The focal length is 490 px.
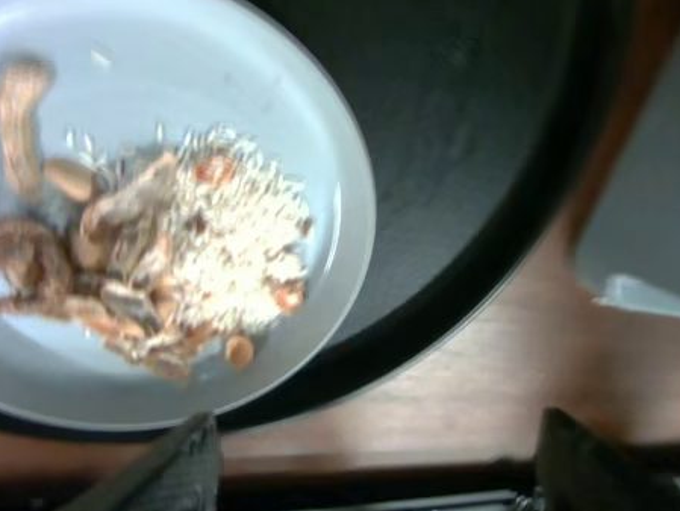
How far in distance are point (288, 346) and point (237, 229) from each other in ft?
0.203

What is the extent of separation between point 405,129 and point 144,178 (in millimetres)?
114

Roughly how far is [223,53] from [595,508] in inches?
7.47

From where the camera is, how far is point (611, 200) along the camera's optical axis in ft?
0.862

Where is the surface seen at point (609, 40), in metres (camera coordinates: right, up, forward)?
(0.131, 0.105, 0.228)

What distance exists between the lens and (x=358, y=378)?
26.1 cm

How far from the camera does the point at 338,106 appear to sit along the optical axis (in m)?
0.211

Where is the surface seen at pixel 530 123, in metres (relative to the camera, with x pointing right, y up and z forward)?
(0.096, 0.066, 0.240)

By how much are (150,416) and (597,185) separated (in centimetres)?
26.5

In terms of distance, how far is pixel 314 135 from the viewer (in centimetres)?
21.8

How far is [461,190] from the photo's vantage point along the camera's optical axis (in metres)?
0.247

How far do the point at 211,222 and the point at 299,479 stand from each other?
0.185 metres

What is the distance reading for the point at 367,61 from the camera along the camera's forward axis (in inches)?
8.29

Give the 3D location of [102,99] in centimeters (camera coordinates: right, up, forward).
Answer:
(-8.8, 5.8, 19.1)

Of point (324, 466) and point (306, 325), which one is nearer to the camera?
point (306, 325)

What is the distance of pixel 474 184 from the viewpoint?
9.72 inches

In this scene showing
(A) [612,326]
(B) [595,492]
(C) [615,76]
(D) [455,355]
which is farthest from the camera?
(A) [612,326]

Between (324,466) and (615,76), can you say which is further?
(324,466)

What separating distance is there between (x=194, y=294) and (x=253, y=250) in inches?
1.27

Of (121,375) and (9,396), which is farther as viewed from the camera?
(121,375)

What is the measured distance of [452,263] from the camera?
10.32 inches

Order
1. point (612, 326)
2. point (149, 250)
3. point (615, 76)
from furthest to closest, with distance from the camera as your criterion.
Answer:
1. point (612, 326)
2. point (615, 76)
3. point (149, 250)

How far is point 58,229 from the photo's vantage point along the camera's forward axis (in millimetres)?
204
